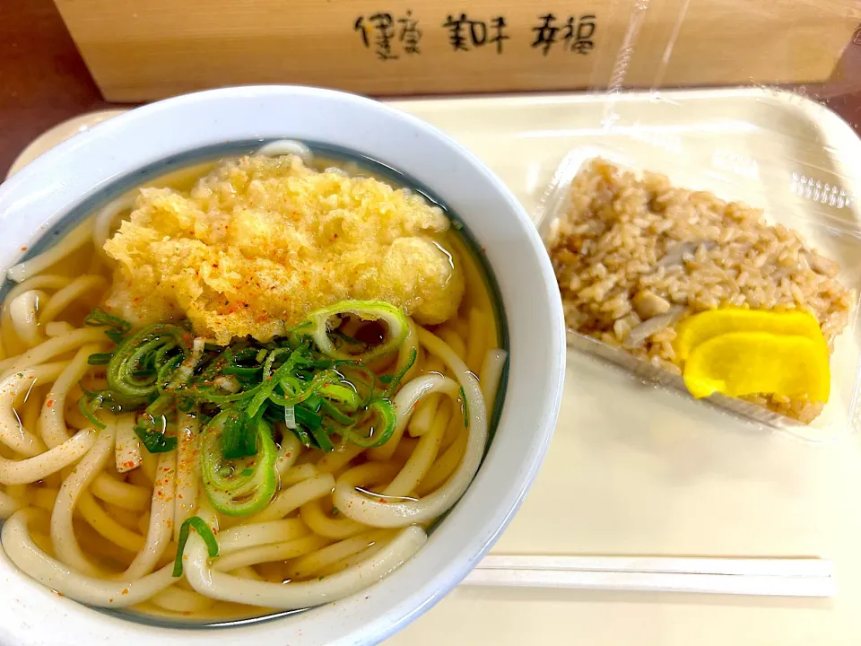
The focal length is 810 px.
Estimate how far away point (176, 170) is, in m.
0.276
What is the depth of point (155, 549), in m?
0.233
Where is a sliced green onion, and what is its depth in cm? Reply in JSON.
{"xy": [363, 314], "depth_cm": 24.7}
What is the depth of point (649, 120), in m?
0.355
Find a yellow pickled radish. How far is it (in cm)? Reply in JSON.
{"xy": [758, 366], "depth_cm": 28.6}
